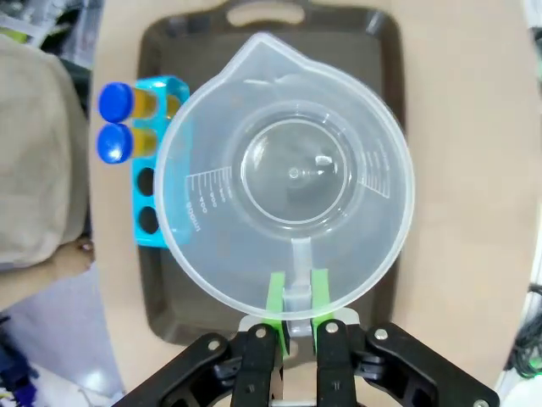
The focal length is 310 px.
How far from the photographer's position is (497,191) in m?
0.296

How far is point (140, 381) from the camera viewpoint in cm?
40.3

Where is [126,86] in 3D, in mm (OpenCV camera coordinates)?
(-121, -100, 220)

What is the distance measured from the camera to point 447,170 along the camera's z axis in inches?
11.91

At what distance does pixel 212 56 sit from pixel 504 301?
475 mm

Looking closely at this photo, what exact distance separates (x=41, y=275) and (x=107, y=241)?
0.617ft

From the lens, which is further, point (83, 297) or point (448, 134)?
point (83, 297)

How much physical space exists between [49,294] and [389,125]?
2.172 m

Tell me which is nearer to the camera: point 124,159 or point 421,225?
point 124,159

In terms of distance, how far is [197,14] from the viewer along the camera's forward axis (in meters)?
0.289

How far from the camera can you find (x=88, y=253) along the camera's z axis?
19.89 inches

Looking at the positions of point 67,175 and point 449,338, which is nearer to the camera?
point 449,338

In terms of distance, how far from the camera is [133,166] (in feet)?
0.927

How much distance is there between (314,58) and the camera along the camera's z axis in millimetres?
301

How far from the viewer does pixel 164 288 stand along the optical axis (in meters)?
0.365

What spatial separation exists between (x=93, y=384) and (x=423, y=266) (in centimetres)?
226.6

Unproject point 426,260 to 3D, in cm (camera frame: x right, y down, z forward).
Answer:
(17.5, 5.9, 31.9)
